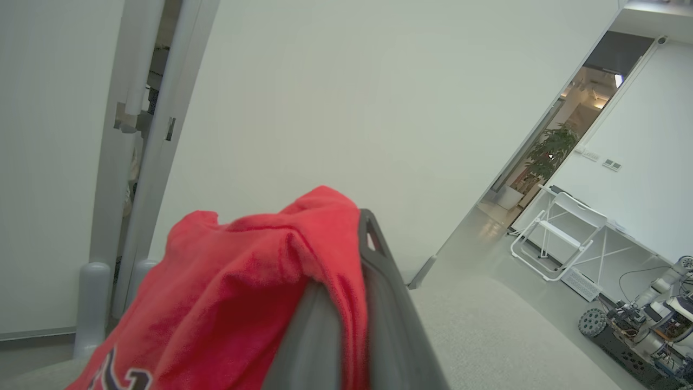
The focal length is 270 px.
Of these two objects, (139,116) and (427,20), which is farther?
(427,20)

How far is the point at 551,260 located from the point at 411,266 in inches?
96.68

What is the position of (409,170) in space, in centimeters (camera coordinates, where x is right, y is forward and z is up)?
(14.8, 62.3, 5.9)

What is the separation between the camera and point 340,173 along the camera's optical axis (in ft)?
1.703

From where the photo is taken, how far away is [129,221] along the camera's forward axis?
0.357 m

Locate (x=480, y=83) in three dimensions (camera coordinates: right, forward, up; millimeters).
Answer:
(310, 601, 259)

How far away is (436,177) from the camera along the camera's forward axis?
697 mm

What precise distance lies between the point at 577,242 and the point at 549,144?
5.539ft

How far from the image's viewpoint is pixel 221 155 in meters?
0.385

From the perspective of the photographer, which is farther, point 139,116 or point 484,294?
point 484,294

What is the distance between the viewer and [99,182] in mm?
321

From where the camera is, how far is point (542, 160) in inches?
134.60

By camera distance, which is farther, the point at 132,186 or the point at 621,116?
the point at 621,116

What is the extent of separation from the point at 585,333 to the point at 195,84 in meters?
2.184

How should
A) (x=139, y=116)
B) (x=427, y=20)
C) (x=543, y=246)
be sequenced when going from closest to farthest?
1. (x=139, y=116)
2. (x=427, y=20)
3. (x=543, y=246)

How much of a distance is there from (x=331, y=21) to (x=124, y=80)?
272mm

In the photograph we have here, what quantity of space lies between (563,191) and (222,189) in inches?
117.78

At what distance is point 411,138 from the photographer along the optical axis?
57.5 cm

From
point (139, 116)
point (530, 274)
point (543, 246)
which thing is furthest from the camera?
point (543, 246)

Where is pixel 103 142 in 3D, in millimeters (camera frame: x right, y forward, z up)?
(-293, 305, 64)

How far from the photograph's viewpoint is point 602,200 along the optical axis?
219.8cm

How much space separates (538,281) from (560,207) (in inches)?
37.76

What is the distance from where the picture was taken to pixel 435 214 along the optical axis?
2.598 ft
